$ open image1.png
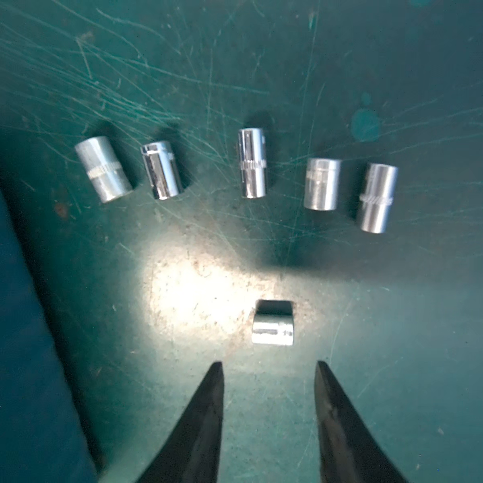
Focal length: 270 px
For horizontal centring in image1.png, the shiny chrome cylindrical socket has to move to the left.
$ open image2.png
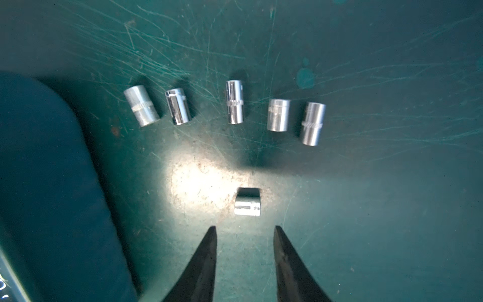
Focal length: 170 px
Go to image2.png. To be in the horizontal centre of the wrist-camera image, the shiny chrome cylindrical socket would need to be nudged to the left.
